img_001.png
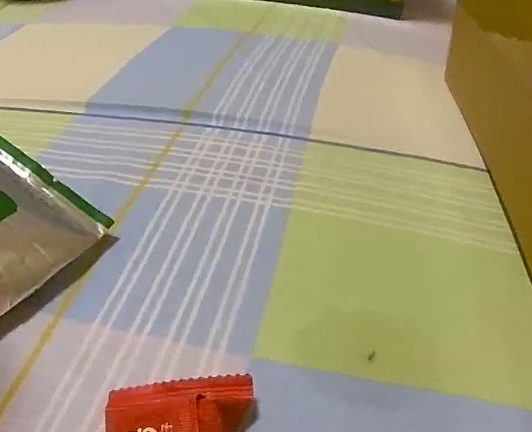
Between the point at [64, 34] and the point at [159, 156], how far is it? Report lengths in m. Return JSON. {"value_m": 0.244}
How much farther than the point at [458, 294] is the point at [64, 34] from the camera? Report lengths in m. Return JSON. {"value_m": 0.238}
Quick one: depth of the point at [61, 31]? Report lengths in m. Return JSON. {"value_m": 0.485}
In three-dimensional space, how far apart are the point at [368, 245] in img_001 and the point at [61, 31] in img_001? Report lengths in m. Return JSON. {"value_m": 0.372}
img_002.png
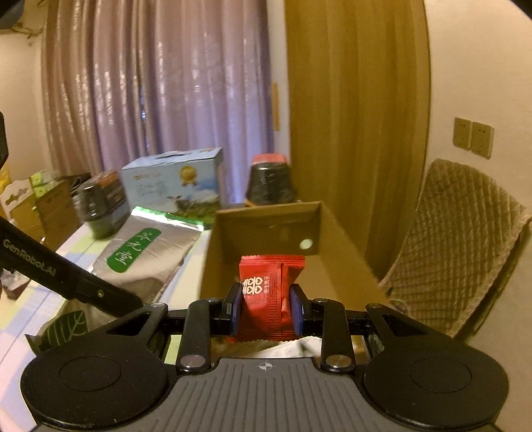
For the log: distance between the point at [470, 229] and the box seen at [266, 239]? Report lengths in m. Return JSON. {"value_m": 0.529}
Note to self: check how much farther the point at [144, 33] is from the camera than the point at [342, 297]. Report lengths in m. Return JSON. {"value_m": 0.669}
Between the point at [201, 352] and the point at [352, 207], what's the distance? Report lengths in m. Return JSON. {"value_m": 0.852}
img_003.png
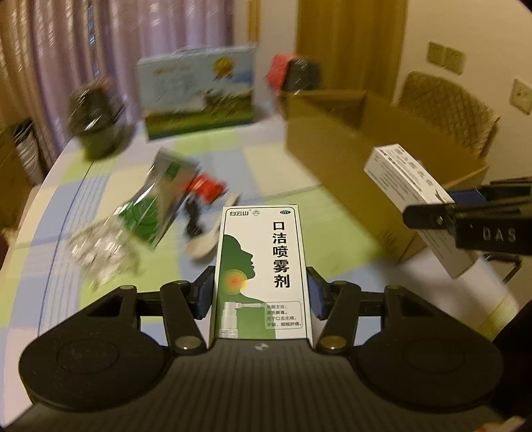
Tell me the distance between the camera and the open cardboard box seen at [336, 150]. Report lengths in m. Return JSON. {"value_m": 0.359}
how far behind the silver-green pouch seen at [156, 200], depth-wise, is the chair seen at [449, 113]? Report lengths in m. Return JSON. {"value_m": 0.279}
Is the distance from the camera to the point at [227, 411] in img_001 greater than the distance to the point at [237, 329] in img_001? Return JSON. {"value": false}
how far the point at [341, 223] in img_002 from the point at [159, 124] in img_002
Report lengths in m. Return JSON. {"value_m": 1.268}
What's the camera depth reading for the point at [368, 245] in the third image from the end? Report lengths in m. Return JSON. {"value_m": 0.259}
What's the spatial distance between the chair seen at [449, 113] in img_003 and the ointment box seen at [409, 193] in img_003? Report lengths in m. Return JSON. {"value_m": 0.769}
